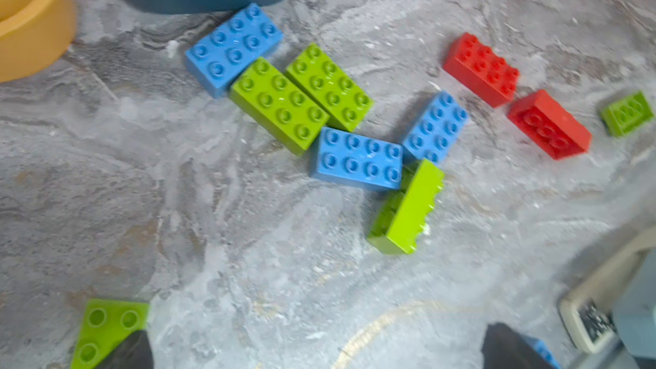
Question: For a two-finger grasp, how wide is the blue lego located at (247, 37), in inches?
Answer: I'd estimate 1.3 in.

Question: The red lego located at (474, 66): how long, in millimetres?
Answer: I'd say 67 mm.

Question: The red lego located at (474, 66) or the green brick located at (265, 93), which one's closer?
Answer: The green brick is nearer.

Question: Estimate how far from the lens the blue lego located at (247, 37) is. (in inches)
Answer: Maybe 9.9 in.

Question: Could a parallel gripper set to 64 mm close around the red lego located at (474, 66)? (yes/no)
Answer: Yes.

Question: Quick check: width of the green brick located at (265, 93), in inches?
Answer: Around 1.4 in across.

